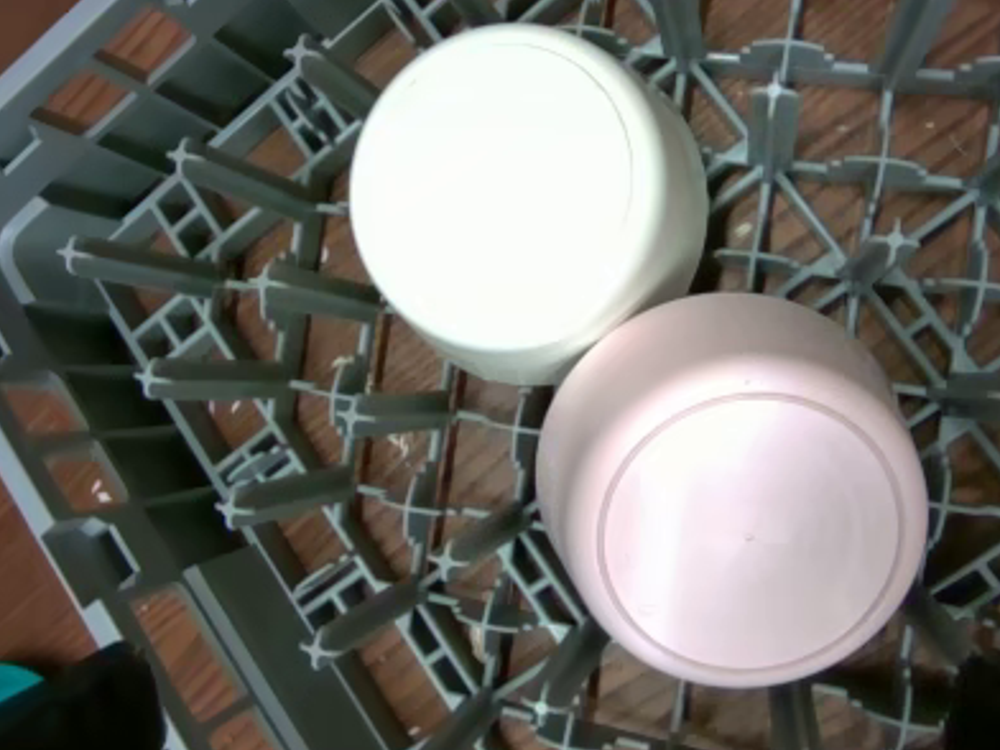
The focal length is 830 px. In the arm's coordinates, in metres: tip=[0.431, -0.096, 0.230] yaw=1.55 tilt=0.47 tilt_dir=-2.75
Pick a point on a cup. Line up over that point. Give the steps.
Cup: at (730, 491)
Going straight down, the gripper lands at: (650, 519)
Error right in the image ≈ 0.021 m
Error up in the image ≈ 0.008 m
Image right, in the arm's axes = (cos(yaw), sin(yaw)) = (cos(1.55), sin(1.55)) = (0.021, 1.000)
Image up, in the arm's axes = (-sin(yaw), cos(yaw)) = (-1.000, 0.021)
Move = error right × image right + error up × image up = 0.021 × (0.021, 1.000) + 0.008 × (-1.000, 0.021) = (-0.008, 0.021) m
New position = tip + move = (0.431, -0.096) + (-0.008, 0.021) = (0.423, -0.075) m
Length of the move = √((-0.008)² + 0.021²) = 0.022 m
Lined up before moving (within 0.02 m)? 0.022 ≥ 0.02, so no
